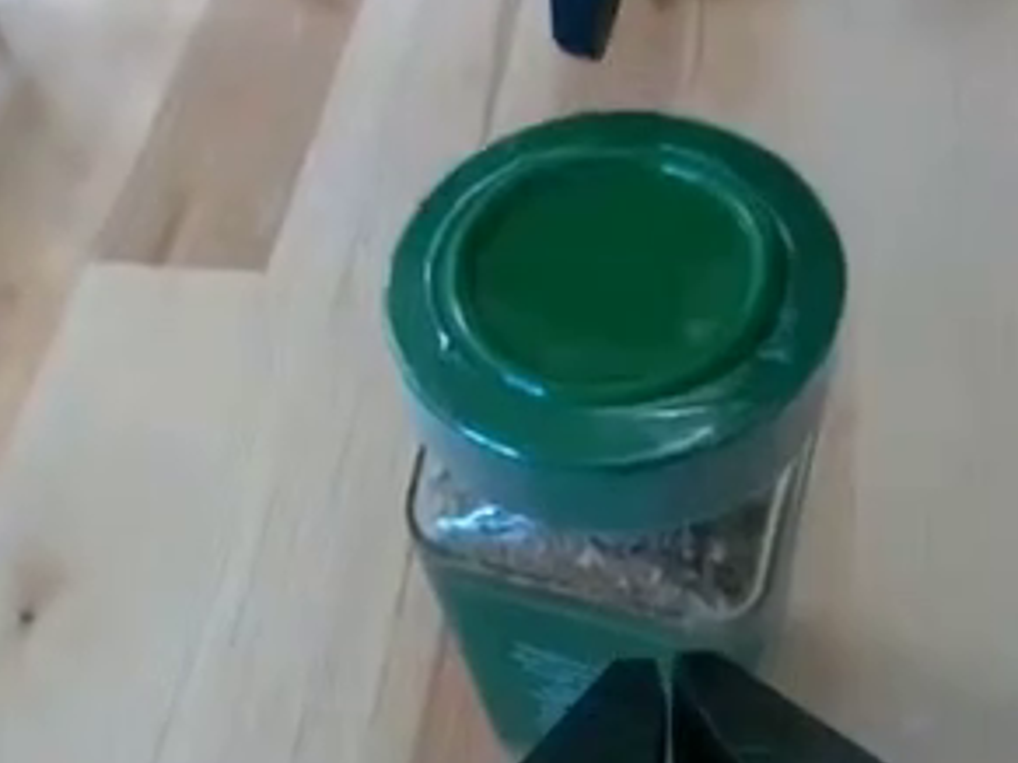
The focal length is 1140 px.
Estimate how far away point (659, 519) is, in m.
0.104
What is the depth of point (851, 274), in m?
0.241
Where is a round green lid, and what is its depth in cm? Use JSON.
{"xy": [617, 292], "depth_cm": 10.7}
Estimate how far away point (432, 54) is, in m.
0.289
